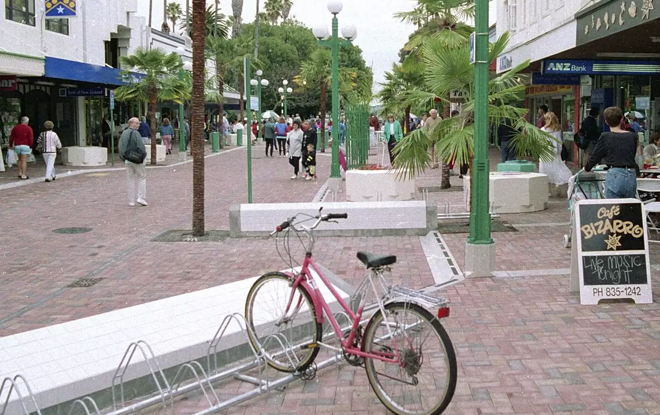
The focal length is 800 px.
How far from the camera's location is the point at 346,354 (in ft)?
16.3

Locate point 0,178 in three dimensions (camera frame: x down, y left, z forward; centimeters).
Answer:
(-76, 870, 2153)

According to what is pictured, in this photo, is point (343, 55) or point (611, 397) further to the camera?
point (343, 55)

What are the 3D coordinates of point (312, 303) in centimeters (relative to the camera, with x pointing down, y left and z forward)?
(63, 12, 526)

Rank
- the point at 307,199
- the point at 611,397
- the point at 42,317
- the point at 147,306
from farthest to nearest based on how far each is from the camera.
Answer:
the point at 307,199
the point at 42,317
the point at 147,306
the point at 611,397

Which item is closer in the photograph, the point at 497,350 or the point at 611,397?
the point at 611,397

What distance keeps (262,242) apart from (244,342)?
5559 mm

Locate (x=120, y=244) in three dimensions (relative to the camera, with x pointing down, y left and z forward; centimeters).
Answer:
(51, 294, 1138)

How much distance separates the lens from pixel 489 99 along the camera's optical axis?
39.5ft

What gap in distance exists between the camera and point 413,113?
46.5ft

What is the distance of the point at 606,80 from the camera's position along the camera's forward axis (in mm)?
21981

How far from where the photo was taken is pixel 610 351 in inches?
231

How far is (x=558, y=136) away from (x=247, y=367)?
11.6 metres

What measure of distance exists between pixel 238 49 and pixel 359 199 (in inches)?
1656

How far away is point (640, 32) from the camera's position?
41.3 feet

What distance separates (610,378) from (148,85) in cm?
2557

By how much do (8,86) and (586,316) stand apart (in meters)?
20.2

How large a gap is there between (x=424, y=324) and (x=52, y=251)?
765 centimetres

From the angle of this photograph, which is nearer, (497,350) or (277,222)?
(497,350)

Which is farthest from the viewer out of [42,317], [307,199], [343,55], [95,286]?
[343,55]

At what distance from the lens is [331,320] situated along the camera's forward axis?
5072 millimetres

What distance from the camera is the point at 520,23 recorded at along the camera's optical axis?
27628mm

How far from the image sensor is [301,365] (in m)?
5.34
